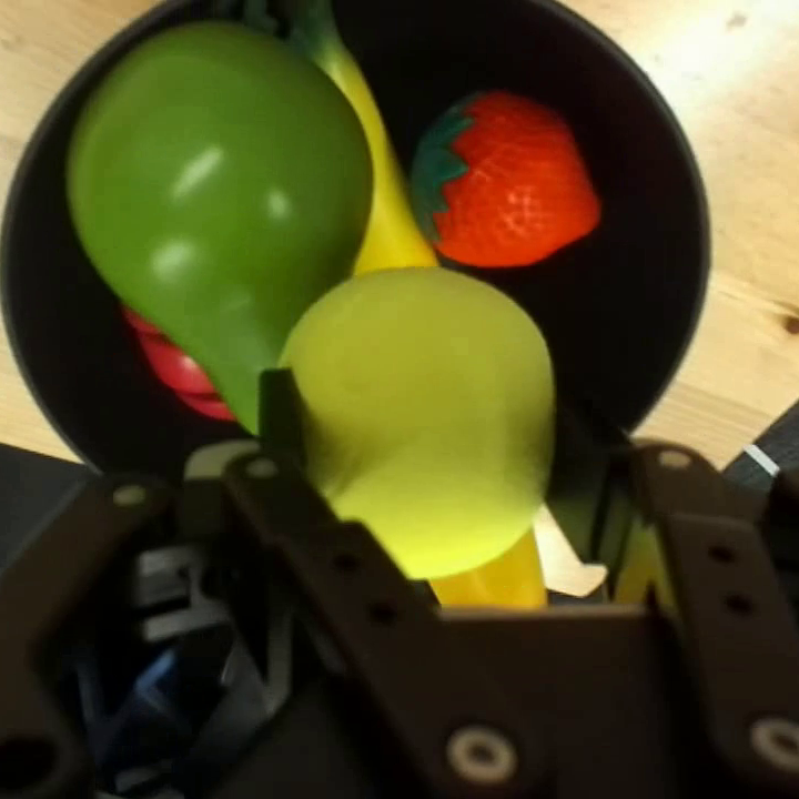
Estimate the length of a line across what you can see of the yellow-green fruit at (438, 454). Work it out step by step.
True size: about 6.1 cm
Edges: (396, 269), (466, 573)
Size in pixels = sqrt((466 - 396)^2 + (573 - 269)^2) = 312 px
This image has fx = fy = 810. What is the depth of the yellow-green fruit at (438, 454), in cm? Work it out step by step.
Distance = focal length * true size / size in pixels = 810 * 6.1 / 312 = 15.8 cm
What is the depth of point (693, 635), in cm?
8.3
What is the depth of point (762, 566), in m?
0.094
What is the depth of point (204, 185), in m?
0.184
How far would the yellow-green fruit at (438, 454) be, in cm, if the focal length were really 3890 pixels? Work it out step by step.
Distance = focal length * true size / size in pixels = 3890 * 6.1 / 312 = 76.1 cm
